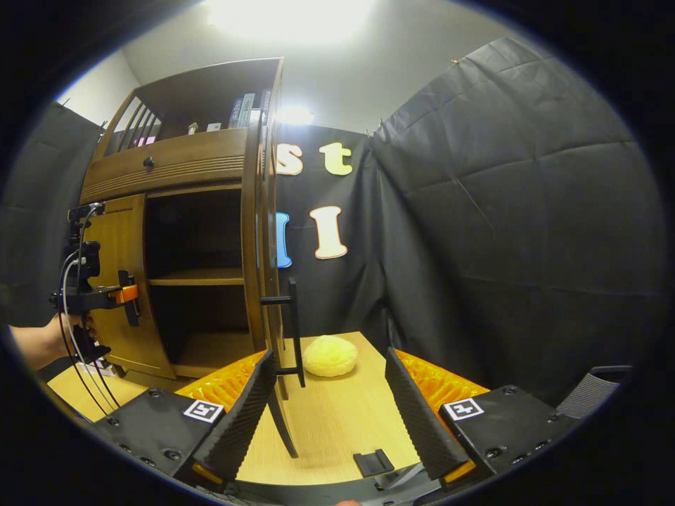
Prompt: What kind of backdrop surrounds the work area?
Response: The work area is surrounded by black sheets or curtains hung along the walls.

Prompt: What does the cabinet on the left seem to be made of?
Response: The cabinet seems to be made of wood.

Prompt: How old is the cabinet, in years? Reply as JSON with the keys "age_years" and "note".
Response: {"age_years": null, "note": "The cabinet's age can't be told from the photo."}

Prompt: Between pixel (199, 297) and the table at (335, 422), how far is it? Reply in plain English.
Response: It comes to 27.5 inches.

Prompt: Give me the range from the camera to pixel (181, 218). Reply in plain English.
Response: Approximately 26.1 inches.

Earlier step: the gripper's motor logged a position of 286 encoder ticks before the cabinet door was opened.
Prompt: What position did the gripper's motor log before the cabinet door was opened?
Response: The gripper's motor logged a position of 286 encoder ticks.

